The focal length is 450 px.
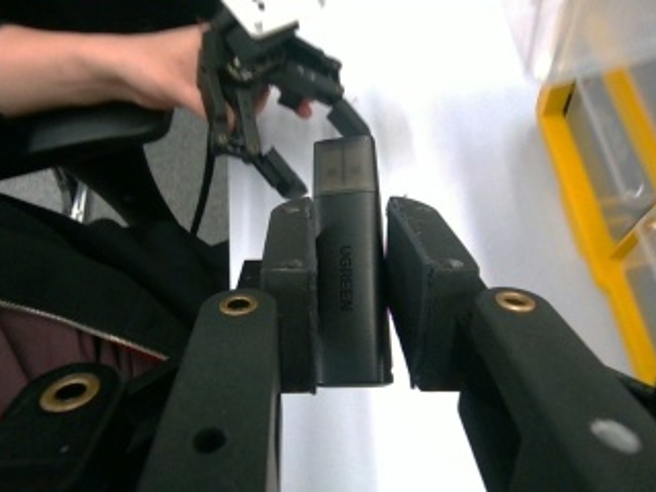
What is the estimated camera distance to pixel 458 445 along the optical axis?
0.303 m

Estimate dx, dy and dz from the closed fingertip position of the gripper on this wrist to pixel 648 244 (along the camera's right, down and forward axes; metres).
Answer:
(0.173, -0.007, 0.140)

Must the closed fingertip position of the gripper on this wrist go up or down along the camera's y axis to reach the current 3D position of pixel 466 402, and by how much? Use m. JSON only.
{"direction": "down", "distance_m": 0.021}

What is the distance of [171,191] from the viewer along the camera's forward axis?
52.13 inches

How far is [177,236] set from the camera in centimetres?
47.0

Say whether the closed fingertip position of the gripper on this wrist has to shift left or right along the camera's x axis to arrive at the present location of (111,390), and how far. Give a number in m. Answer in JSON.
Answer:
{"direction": "left", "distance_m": 0.036}

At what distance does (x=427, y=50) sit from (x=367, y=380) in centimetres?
42.0

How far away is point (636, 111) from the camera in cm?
23.7

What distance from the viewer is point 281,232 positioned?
0.297ft

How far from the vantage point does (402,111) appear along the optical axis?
1.361 ft

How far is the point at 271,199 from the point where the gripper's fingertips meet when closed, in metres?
0.310

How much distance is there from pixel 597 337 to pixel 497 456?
0.291m

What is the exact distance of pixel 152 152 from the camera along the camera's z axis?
139.6cm

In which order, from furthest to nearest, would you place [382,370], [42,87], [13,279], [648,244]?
[42,87] > [13,279] > [648,244] > [382,370]

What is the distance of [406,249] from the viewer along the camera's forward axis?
0.288 feet

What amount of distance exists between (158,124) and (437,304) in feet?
1.250

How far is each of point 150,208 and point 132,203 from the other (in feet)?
0.071

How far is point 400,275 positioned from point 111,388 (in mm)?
55

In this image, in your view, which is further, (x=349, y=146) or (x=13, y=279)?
(x=13, y=279)

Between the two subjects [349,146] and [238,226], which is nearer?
[349,146]

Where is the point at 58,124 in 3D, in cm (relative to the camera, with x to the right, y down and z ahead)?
(-25.0, -11.3, 40.5)

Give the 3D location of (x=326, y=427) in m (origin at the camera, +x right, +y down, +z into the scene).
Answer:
(-0.001, 0.134, 0.328)

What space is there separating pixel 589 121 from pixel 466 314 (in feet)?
0.951

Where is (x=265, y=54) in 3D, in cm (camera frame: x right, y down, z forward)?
(-4.4, -13.5, 31.2)

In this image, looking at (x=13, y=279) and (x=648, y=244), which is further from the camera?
(x=13, y=279)

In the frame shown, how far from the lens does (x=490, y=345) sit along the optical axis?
0.068 metres

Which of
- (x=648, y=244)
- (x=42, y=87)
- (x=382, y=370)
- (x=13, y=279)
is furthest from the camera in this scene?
(x=42, y=87)
